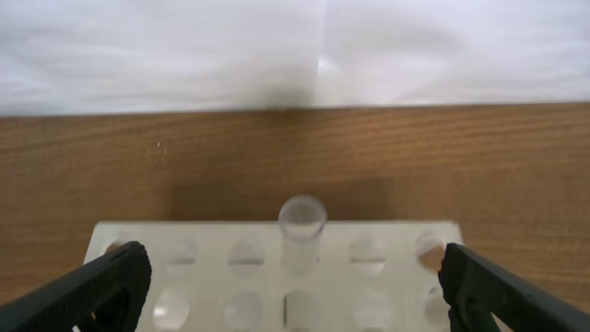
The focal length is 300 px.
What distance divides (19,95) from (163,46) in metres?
0.167

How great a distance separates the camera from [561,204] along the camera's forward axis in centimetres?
24.7

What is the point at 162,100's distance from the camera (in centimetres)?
29.1

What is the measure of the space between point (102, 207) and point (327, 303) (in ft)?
0.709

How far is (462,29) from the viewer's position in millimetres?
226

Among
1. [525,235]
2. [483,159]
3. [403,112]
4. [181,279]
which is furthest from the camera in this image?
[403,112]

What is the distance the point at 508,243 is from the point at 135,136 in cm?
33.5

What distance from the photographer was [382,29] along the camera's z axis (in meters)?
0.226

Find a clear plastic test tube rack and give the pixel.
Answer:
[277,267]

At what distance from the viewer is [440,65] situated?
0.257 metres

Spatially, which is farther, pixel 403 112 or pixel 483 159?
pixel 403 112

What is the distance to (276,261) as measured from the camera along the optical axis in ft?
0.462

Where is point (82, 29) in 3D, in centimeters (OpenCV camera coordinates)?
(-15.9, -10.4, 22.2)

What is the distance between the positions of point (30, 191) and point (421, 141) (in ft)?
1.154

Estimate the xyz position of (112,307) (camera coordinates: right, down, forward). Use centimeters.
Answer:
(-5.1, 3.8, 8.3)

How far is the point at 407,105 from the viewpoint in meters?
0.298

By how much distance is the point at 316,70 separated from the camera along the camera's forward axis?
25.9cm

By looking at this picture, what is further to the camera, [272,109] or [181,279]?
[272,109]
